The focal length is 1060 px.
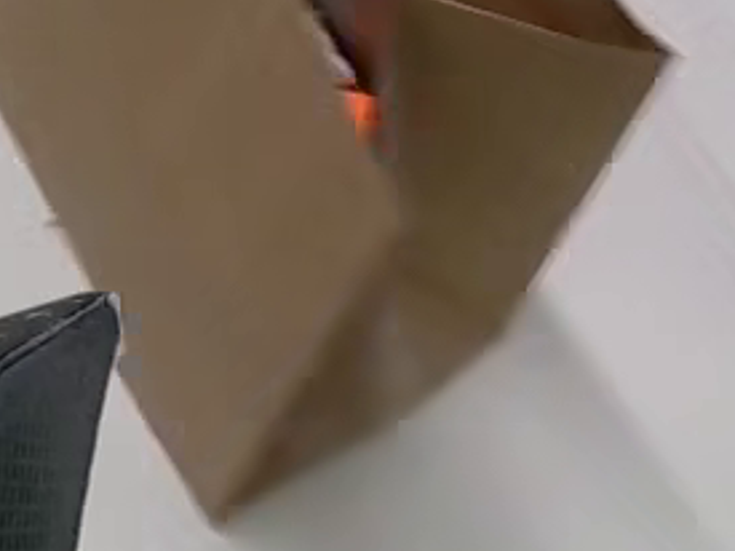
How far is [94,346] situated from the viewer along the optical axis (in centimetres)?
9.5

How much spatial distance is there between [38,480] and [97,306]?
0.066 feet

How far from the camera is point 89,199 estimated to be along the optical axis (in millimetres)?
281

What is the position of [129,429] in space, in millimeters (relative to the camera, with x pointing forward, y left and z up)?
(276, 61, -39)

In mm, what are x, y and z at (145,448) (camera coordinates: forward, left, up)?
(274, 57, -44)

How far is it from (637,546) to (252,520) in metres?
0.103

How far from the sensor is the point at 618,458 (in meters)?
0.300

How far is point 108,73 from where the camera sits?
0.251 metres

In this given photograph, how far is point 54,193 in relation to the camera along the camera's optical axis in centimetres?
29.9

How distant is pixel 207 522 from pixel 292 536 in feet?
0.070

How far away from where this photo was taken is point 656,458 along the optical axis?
0.302 meters

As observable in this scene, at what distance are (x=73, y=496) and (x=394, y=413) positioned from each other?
200 millimetres

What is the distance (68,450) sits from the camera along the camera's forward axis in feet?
0.291

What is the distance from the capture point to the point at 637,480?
0.297 m

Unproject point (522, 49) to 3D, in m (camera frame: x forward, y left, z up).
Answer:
(0.187, -0.028, 0.041)

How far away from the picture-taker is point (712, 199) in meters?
0.361

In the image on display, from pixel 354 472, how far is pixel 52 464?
0.200 meters
